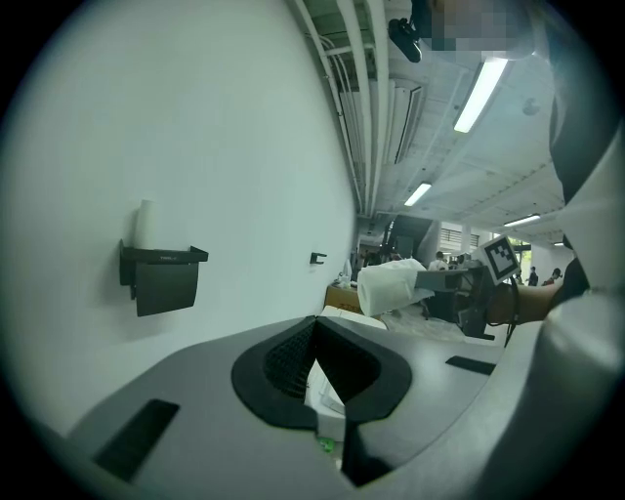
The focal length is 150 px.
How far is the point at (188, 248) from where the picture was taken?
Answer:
Around 33.3 cm.
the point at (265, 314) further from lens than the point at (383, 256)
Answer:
nope
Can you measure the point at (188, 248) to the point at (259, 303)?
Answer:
Looks like 44.1 cm.
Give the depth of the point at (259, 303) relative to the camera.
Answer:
Its depth is about 67.2 cm.
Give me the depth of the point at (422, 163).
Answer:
About 218.5 cm from the camera.
